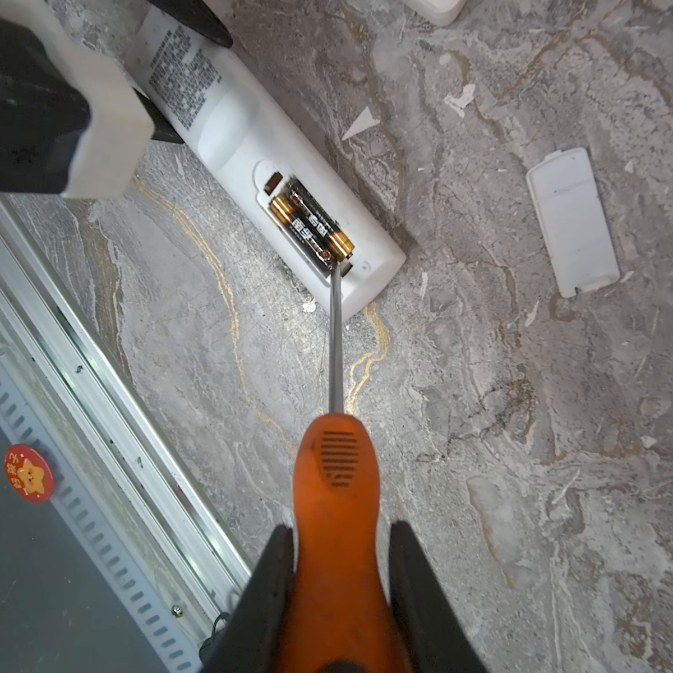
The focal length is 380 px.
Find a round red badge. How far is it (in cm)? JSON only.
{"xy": [30, 475], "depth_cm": 30.0}
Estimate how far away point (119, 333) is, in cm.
26.1
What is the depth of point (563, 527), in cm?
20.3
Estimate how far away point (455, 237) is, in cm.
19.0
